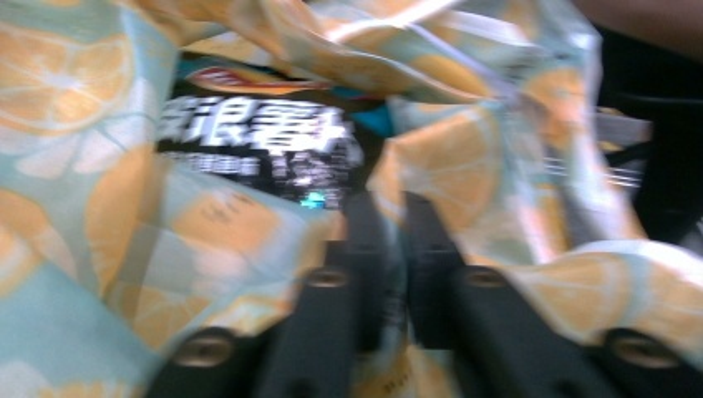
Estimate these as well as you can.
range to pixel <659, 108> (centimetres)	27
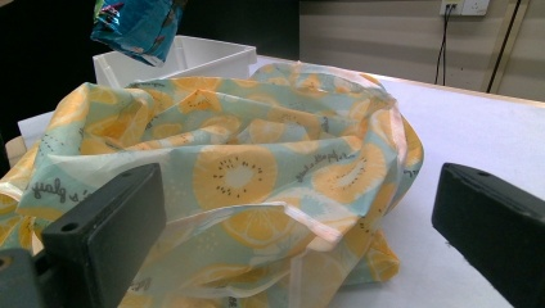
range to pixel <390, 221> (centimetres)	24
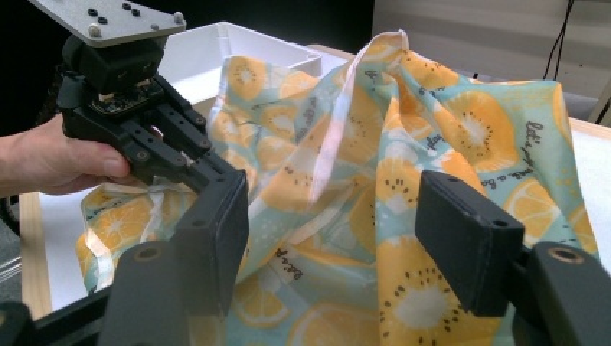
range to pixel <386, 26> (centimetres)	158
